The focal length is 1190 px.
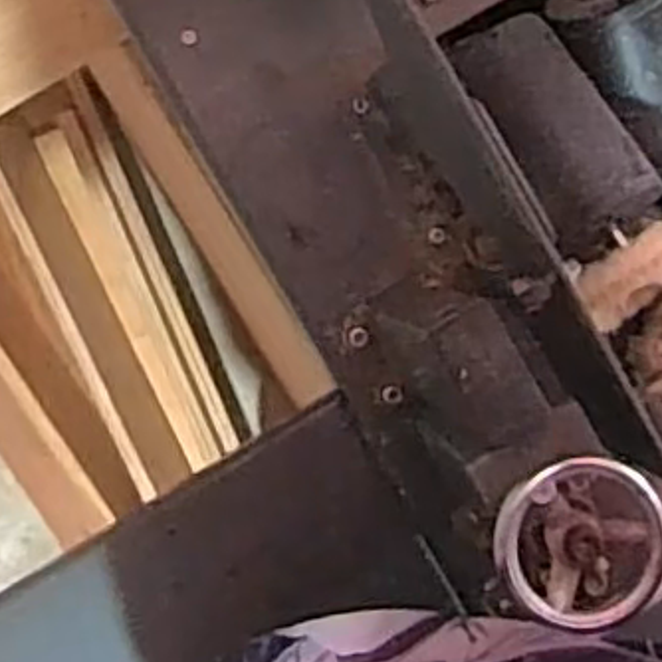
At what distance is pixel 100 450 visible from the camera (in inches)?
50.64

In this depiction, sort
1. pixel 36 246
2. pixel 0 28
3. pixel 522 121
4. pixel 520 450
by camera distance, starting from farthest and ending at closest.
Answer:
pixel 36 246 → pixel 0 28 → pixel 522 121 → pixel 520 450

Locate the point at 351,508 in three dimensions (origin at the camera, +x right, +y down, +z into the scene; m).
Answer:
(0.013, 0.106, 0.720)

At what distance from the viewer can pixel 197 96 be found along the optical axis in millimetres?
691

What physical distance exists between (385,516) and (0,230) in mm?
750

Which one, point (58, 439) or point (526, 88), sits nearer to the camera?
point (526, 88)

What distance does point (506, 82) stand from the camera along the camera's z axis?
2.060 feet

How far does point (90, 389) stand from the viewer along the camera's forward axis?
1.28 meters

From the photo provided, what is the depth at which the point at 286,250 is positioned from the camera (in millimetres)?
707

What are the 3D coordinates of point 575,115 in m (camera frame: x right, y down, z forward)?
(0.131, -0.115, 0.629)

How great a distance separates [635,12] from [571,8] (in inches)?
1.42

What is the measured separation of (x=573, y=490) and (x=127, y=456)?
0.83 m

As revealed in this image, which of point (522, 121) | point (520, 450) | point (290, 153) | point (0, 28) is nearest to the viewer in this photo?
point (520, 450)

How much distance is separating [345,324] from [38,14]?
0.30 metres

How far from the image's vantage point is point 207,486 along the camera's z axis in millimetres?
714

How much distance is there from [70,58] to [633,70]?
1.220 ft

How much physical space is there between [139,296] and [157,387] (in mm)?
118

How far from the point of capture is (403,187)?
700 mm

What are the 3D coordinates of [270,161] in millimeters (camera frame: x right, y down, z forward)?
(-36, -101, 701)

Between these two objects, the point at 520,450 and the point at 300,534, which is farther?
the point at 300,534

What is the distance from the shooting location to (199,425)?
1309 millimetres

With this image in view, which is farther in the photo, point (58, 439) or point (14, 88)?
point (58, 439)

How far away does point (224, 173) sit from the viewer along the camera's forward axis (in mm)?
700
